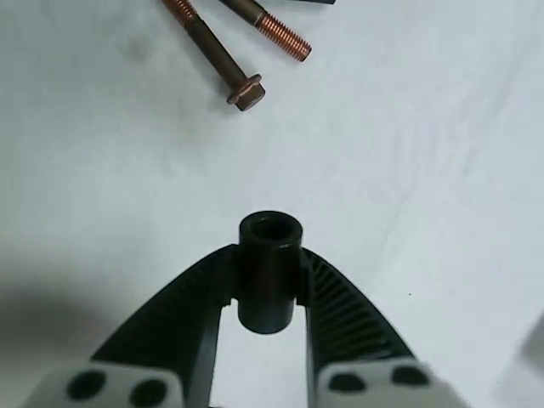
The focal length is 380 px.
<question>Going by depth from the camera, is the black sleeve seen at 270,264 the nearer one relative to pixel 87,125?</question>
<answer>Yes</answer>
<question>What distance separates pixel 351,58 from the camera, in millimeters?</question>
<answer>I'd say 194 millimeters.</answer>
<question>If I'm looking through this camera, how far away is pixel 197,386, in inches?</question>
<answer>That's 3.2 inches.</answer>
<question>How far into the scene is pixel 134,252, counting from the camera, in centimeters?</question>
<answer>Approximately 20.4 centimeters.</answer>
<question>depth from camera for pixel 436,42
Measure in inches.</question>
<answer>Depth: 7.7 inches.</answer>
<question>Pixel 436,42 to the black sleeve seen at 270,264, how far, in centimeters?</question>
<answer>Estimated: 15.1 centimeters.</answer>
